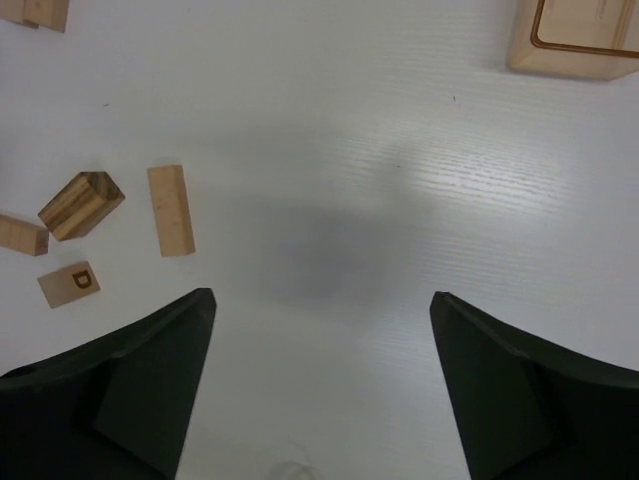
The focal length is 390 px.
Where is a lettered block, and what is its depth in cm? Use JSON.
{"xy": [74, 282], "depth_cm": 34.0}
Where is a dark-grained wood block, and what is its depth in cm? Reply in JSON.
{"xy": [92, 195], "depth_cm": 31.5}
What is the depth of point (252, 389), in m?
0.36
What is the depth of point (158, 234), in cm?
33.0
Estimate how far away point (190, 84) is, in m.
0.32
